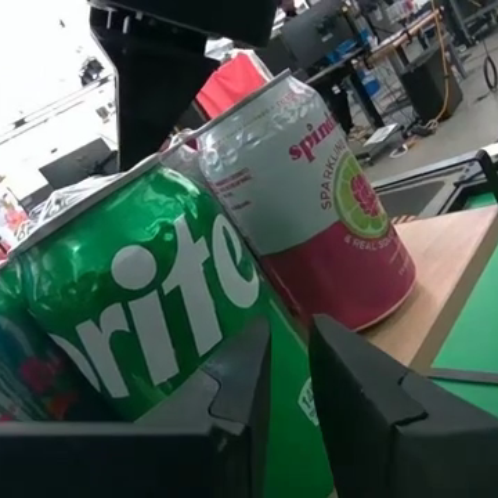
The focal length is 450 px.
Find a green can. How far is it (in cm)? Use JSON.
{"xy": [148, 288], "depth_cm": 11.4}
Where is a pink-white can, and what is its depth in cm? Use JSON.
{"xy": [280, 168], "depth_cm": 18.8}
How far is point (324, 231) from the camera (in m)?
0.20
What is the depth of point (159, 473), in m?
0.04
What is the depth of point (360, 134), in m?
4.59
